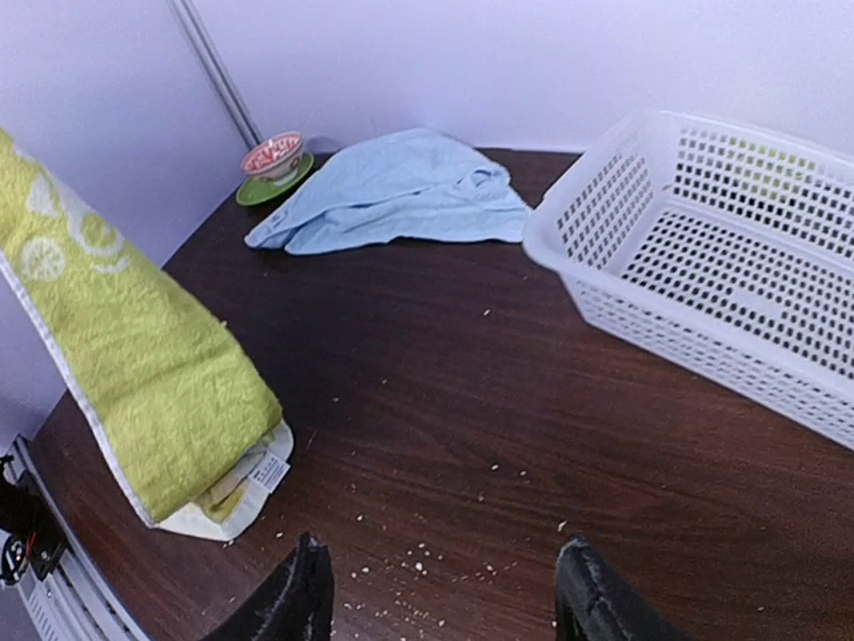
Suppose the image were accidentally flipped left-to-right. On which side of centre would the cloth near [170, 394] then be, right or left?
right
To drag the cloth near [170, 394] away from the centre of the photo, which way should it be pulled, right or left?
left
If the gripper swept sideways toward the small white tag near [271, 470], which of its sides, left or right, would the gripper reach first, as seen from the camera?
right
